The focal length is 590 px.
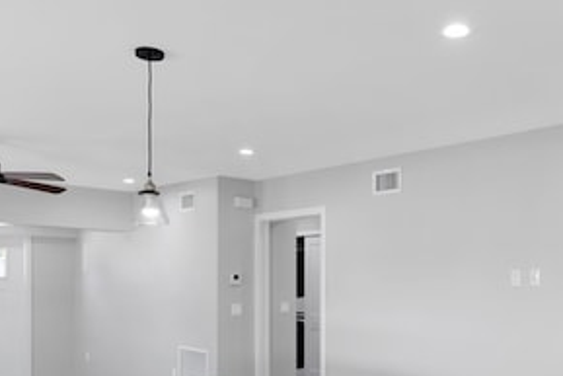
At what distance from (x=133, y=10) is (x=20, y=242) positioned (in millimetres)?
6386

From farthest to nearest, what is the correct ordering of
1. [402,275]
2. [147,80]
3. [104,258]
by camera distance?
[104,258], [402,275], [147,80]

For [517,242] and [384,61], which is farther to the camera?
[517,242]

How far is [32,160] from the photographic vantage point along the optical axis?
555 centimetres

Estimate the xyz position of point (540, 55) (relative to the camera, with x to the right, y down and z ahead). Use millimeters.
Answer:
(1206, -610, 2720)

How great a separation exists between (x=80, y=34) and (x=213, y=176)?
10.9ft

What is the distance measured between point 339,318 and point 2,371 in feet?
16.1

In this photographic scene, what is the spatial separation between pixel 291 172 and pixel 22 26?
3.33 meters

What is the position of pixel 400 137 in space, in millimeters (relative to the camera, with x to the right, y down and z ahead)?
(878, -359, 4324)

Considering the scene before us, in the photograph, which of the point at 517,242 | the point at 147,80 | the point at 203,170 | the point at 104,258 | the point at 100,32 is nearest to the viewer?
the point at 100,32

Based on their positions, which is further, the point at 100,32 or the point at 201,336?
the point at 201,336

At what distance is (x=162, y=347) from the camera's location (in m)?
6.59

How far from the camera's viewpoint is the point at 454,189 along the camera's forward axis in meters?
4.42

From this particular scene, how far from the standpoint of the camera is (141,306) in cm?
701

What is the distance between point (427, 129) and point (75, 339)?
6216 mm

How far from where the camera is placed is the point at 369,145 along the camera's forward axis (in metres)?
4.59

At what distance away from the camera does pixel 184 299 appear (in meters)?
6.31

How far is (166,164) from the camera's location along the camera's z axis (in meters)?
5.62

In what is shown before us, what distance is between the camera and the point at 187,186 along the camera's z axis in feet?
21.2

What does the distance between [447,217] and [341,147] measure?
99cm

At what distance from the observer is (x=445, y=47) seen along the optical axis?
8.85 ft

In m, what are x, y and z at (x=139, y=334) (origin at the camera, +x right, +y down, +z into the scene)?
(-1.64, 1.73, 7.01)

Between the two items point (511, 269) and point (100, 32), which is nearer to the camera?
point (100, 32)
